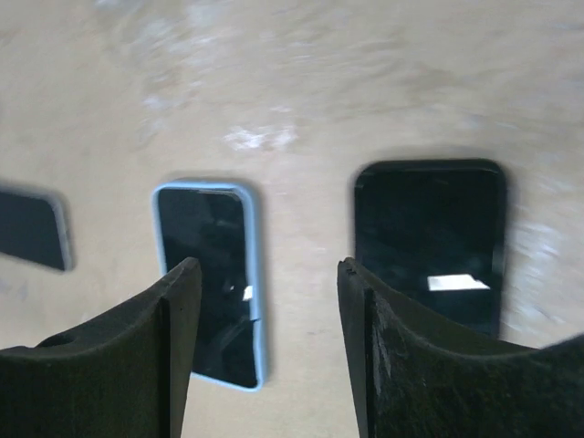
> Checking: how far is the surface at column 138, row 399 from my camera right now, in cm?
7.6
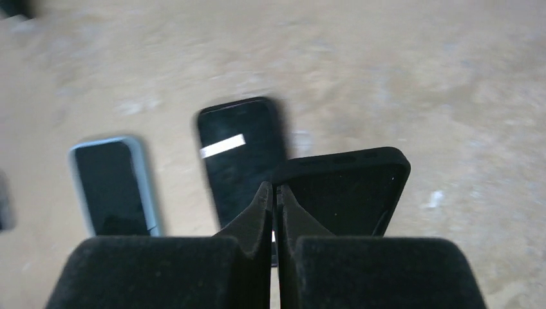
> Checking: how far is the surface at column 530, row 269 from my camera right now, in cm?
22.8
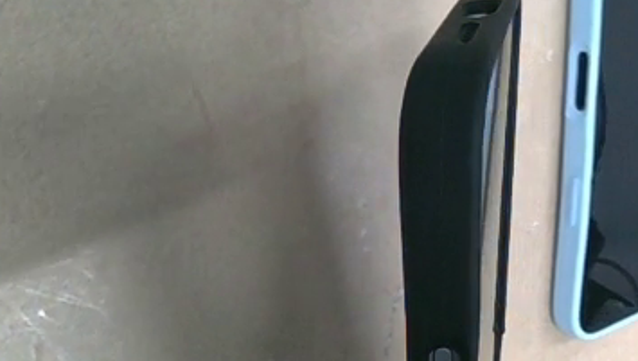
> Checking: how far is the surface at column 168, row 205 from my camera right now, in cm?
18.8
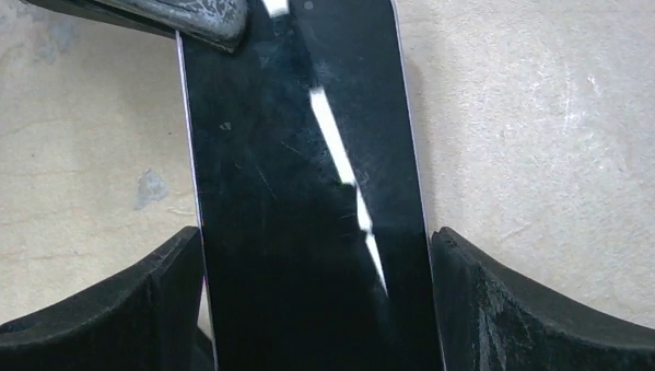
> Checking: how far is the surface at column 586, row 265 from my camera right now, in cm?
15.0
